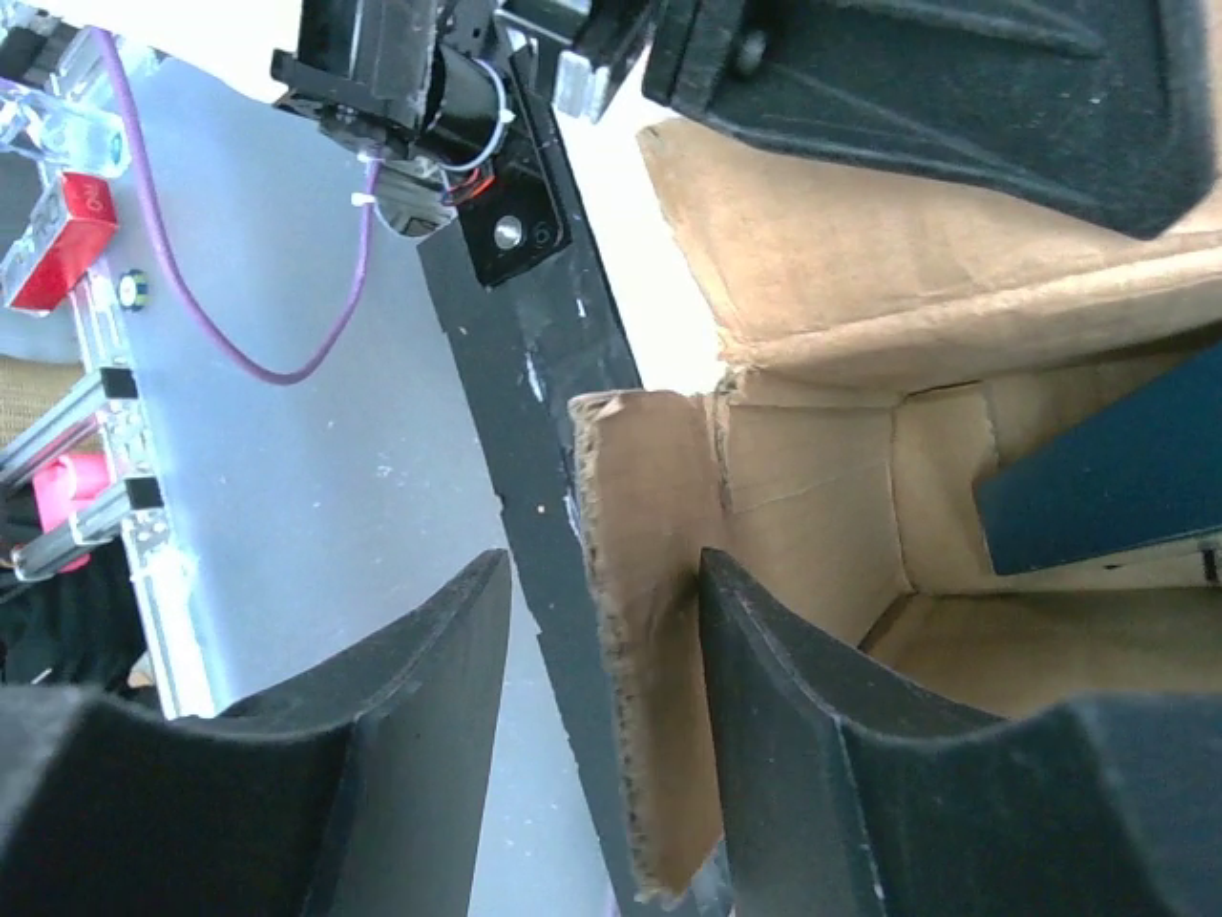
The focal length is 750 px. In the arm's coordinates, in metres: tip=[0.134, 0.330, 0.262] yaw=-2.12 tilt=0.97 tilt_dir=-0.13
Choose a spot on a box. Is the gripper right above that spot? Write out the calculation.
Box: at (919, 329)
Going straight down, the gripper lands at: (873, 497)
Offset right in the picture: about 0.054 m
Offset up in the picture: about 0.046 m
Picture right, in the arm's axes = (cos(yaw), sin(yaw)) = (cos(-2.12), sin(-2.12)) = (-0.522, -0.853)
Picture up, in the arm's axes = (-sin(yaw), cos(yaw)) = (0.853, -0.522)
Move = offset right * picture right + offset up * picture up = 0.054 * (-0.522, -0.853) + 0.046 * (0.853, -0.522) = (0.011, -0.070) m
New position = tip + move = (0.134, 0.330) + (0.011, -0.070) = (0.145, 0.260) m
Distance to move = sqrt(0.011^2 + (-0.070)^2) = 0.071 m
Lined up (within 0.02 m)? 0.071 >= 0.02, so no
